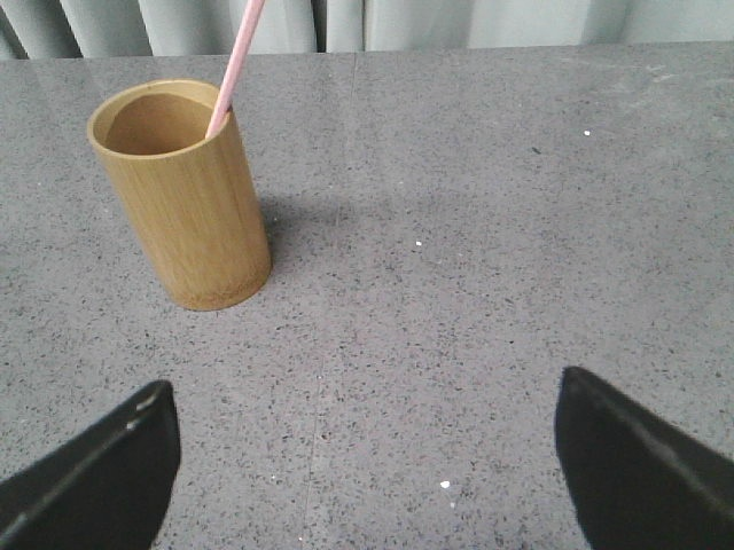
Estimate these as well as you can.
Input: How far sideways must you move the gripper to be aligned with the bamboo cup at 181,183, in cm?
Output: Looks like 10.1 cm to the left.
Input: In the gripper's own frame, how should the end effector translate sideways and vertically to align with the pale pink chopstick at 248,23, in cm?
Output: It's 6.1 cm to the left and 8.3 cm up in the gripper's frame.
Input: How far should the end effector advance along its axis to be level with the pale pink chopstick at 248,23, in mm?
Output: Around 204 mm forward.
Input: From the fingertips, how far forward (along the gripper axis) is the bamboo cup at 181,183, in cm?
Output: The bamboo cup at 181,183 is 19.9 cm ahead.
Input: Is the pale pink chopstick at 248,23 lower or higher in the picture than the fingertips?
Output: The pale pink chopstick at 248,23 is higher in the picture.
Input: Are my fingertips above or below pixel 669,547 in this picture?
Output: In the picture, the fingertips are above pixel 669,547.
